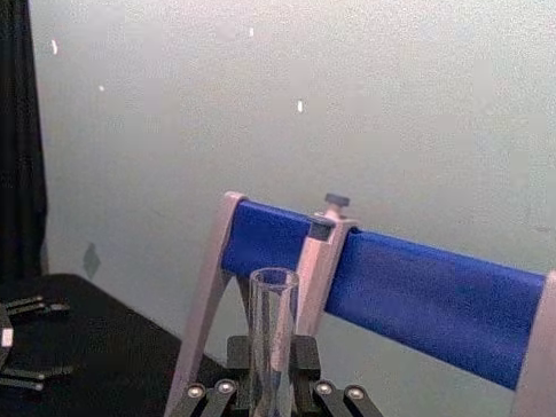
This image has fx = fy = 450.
- Distance of the spot at x=393, y=212 from the lens?
(A) 2.95 m
(B) 0.45 m
(C) 0.84 m
(D) 1.57 m
- B
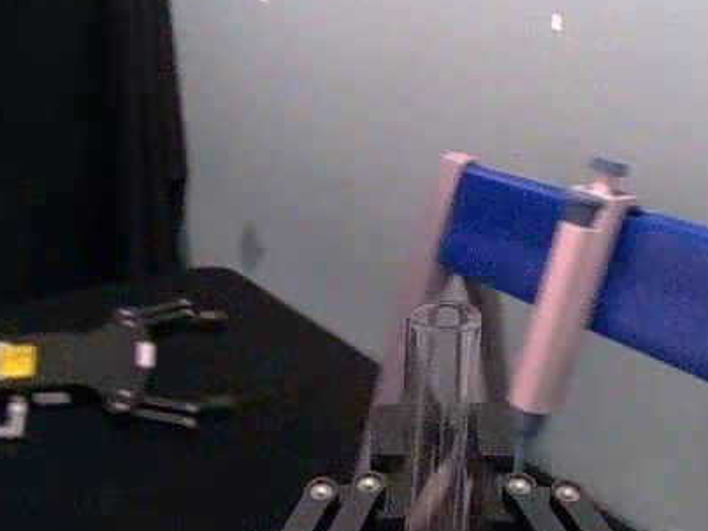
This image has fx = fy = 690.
- Distance of the spot at x=612, y=21 from the lens?
(A) 0.24 m
(B) 0.13 m
(C) 0.45 m
- C
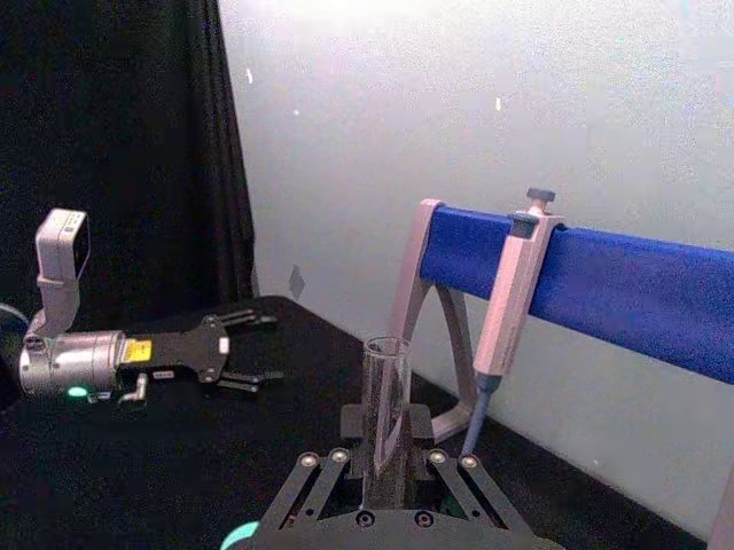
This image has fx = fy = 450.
- Distance of the spot at x=666, y=434 from the lens?
(A) 0.39 m
(B) 0.11 m
(C) 0.21 m
- A
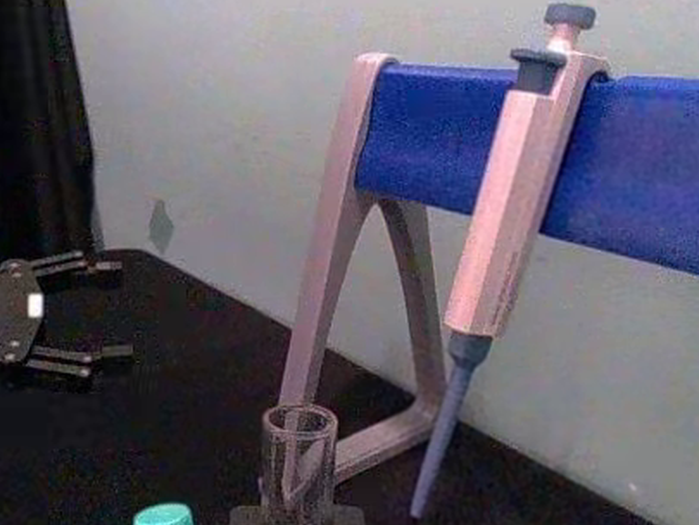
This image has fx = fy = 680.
- Distance of the spot at x=216, y=221 from the lens?
(A) 1.34 m
(B) 2.34 m
(C) 4.10 m
(D) 0.76 m
- D
